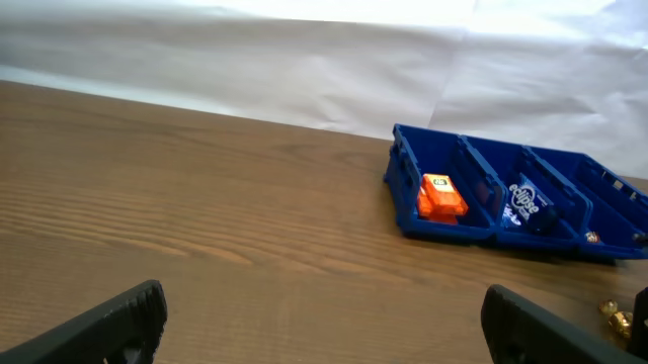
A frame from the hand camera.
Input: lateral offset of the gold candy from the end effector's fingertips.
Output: right 286 mm
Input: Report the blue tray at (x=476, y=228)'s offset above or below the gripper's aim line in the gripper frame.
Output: down 135 mm
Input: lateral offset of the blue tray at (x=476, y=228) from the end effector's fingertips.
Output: right 163 mm
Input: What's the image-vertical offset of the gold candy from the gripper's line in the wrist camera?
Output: down 190 mm
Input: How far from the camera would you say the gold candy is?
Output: ~327 mm
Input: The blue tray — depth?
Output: ~367 mm
